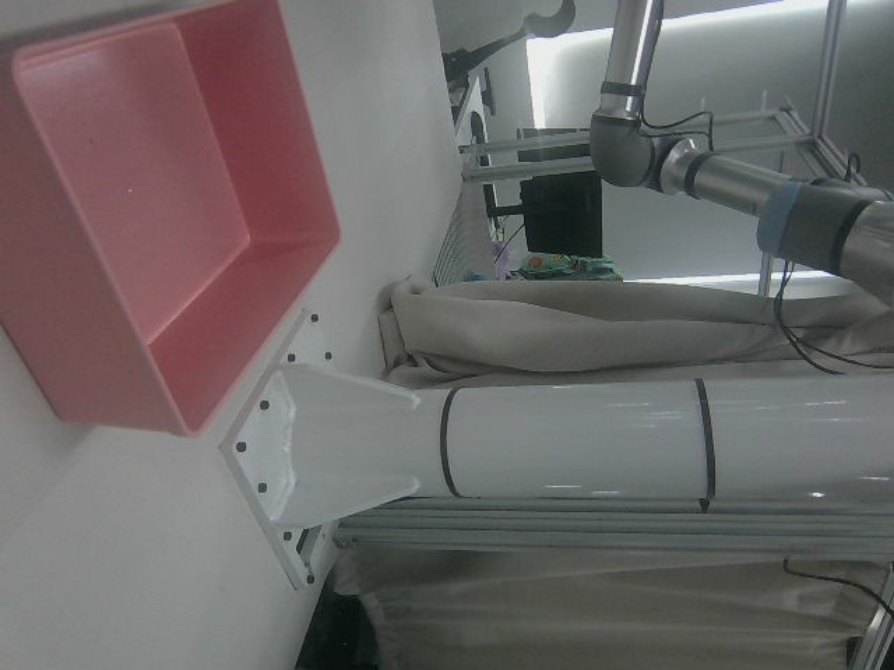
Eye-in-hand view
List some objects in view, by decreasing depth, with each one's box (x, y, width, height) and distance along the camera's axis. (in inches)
1. metal frame: [461, 0, 387, 297]; 61.7 in
2. beige curtain: [338, 281, 556, 389]; 56.4 in
3. metal frame: [335, 498, 559, 63]; 28.7 in
4. white cylindrical post: [447, 382, 261, 118]; 24.8 in
5. white cylindrical post: [707, 373, 187, 134]; 23.2 in
6. pink plastic bin: [0, 0, 338, 434]; 21.8 in

